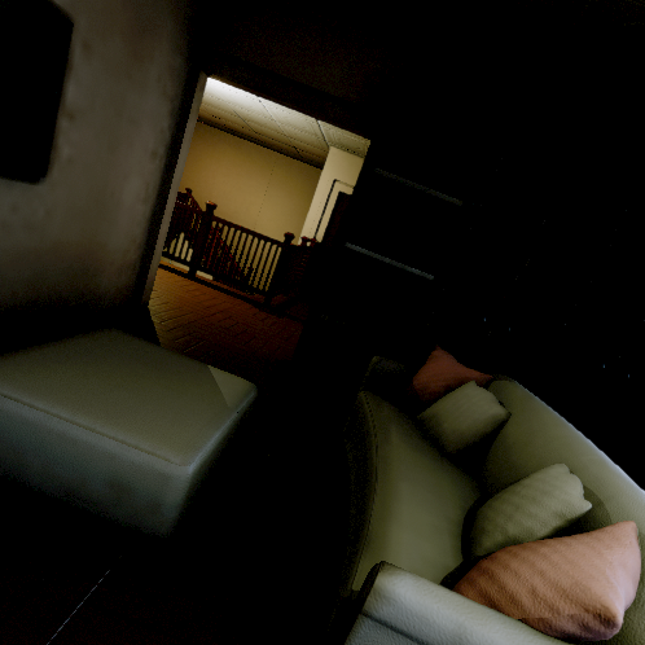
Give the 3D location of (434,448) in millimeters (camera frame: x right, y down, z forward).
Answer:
(557, 628, 1995)

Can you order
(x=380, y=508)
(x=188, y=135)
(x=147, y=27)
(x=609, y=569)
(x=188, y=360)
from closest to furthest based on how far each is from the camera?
(x=609, y=569), (x=380, y=508), (x=188, y=360), (x=147, y=27), (x=188, y=135)

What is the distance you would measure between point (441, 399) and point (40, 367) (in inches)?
73.3

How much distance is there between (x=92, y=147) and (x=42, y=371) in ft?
5.96

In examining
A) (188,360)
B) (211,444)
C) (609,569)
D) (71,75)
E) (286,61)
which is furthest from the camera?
(286,61)

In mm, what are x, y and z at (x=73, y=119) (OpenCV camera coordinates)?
(-1471, -1189, 2591)

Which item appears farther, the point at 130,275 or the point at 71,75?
the point at 130,275

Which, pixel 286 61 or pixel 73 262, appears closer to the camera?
pixel 73 262

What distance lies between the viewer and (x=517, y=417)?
186cm

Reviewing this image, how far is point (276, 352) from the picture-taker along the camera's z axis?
164 inches

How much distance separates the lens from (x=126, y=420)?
4.95ft

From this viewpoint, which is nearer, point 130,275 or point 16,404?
point 16,404

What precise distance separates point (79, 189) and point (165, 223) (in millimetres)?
1079

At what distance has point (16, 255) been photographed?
252 centimetres

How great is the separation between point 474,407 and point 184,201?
33.6ft

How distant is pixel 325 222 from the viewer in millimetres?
8341

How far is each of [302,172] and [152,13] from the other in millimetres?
9011

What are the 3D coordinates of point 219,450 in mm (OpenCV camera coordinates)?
(-432, 542, 1728)

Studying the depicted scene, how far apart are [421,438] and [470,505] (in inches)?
20.2

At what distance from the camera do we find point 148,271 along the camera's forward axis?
3926 millimetres

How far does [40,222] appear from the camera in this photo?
2.61 meters

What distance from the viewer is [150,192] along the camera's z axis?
11.9 ft

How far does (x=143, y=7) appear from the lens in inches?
111
